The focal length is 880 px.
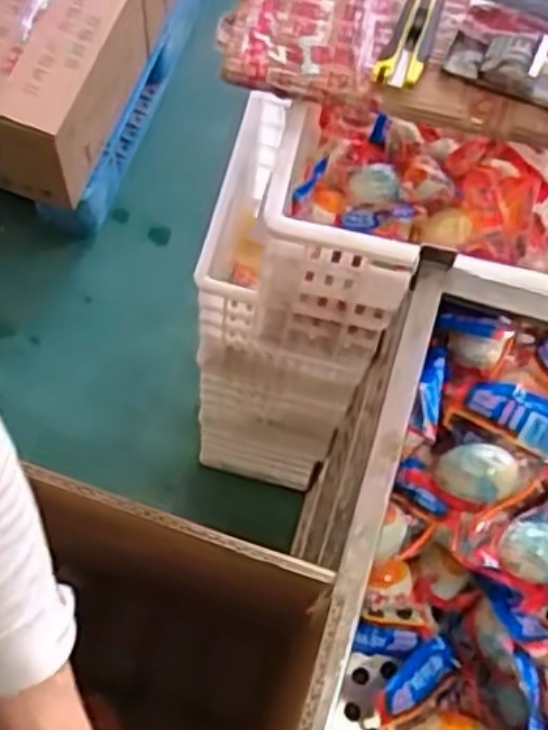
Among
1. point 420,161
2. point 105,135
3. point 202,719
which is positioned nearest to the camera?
point 202,719

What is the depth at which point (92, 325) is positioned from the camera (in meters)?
1.74

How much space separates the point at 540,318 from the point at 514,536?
0.15 metres

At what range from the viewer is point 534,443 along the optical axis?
620 mm

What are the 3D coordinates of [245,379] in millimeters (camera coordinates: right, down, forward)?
(-42, 20, 1274)

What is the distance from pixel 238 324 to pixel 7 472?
763 millimetres

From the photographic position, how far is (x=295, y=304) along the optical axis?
90.8cm

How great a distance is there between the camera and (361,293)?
0.85 metres

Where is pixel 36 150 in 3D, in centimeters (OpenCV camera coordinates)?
(-42.5, -38.3, 153.8)

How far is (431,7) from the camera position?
81.7 centimetres

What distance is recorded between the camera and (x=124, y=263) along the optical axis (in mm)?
1797

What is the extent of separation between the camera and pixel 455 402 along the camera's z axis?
631 millimetres

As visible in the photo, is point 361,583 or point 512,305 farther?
point 512,305

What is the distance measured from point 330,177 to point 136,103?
1086 millimetres

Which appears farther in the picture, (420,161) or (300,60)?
(420,161)

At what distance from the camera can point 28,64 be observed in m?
1.52

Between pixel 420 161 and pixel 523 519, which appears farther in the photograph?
pixel 420 161

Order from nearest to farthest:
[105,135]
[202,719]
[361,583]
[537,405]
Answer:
[361,583], [537,405], [202,719], [105,135]

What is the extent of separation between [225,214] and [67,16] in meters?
0.76

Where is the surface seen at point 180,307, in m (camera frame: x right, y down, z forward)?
(-0.191, -0.117, 1.770)

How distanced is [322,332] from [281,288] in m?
0.09

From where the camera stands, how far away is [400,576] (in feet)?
2.13

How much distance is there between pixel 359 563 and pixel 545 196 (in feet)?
2.15
